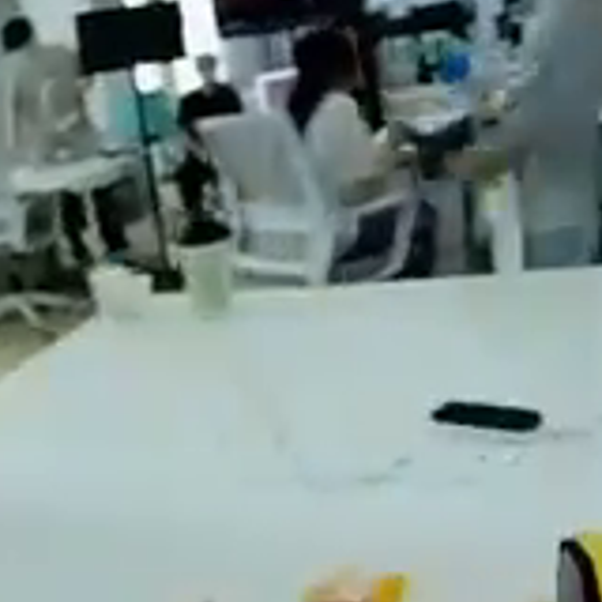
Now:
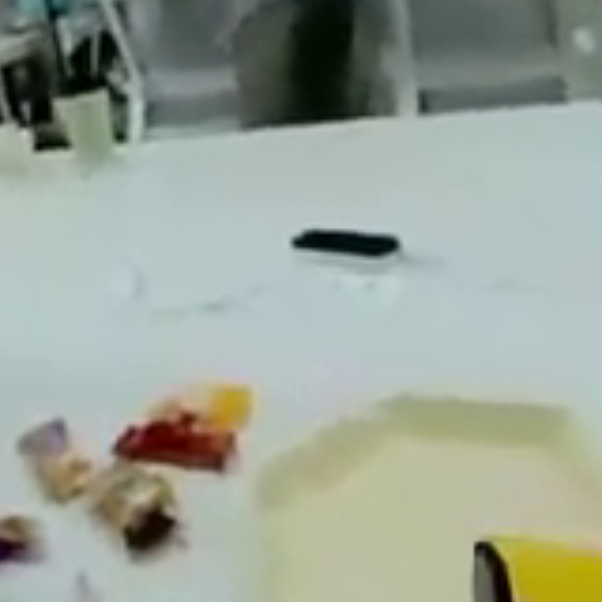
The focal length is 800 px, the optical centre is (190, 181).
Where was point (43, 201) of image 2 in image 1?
[163, 350]
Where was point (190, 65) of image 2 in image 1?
[289, 200]
